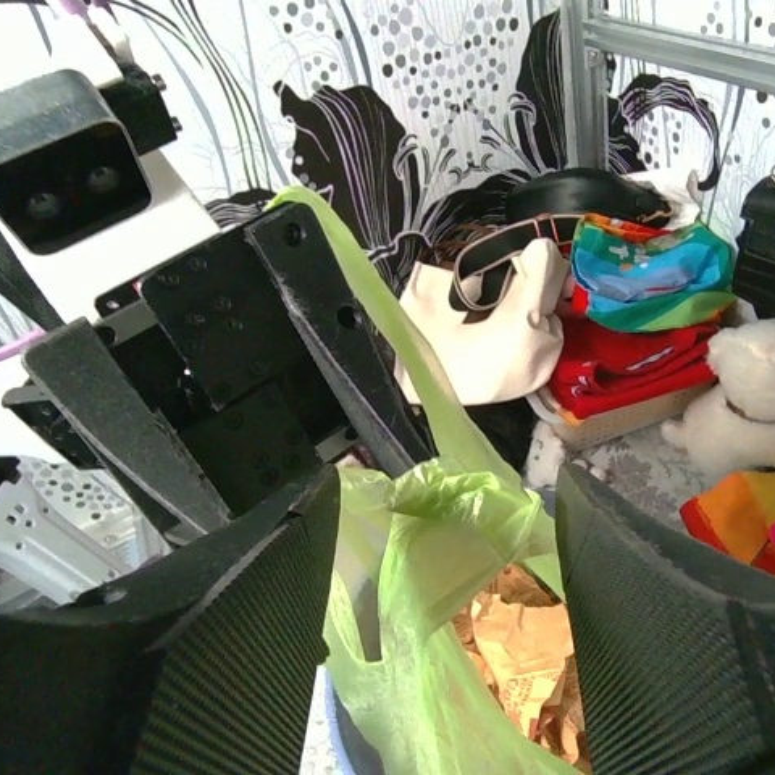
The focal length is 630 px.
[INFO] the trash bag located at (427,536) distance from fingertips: 2.0cm
